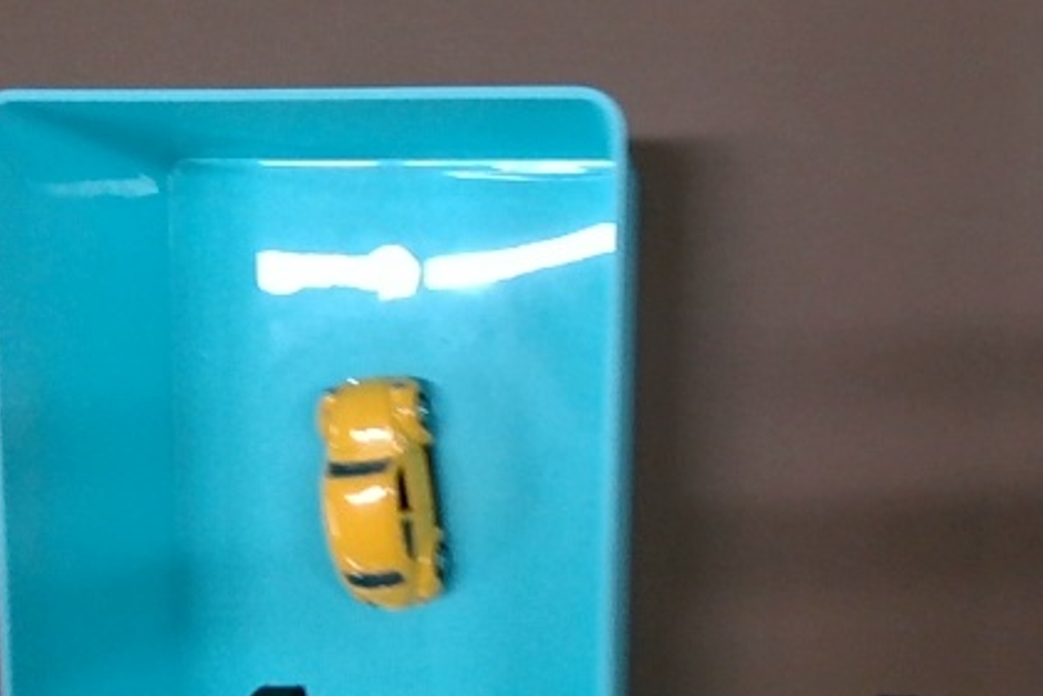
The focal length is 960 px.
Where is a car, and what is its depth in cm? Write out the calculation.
Location: (380, 501)
Opposite edges: (368, 380), (391, 607)
Span in the image = √((391 − 368)² + (607 − 380)²) = 228 px
Physical span ≈ 10.2 cm
Distance from the camera = focal length × physical span / span in the image = 960 × 10.2 / 228 = 42.9 cm
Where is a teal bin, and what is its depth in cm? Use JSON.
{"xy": [204, 258], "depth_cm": 45.0}
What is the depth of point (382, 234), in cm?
43.9
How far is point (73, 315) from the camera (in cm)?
39.7
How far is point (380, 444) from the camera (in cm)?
42.1
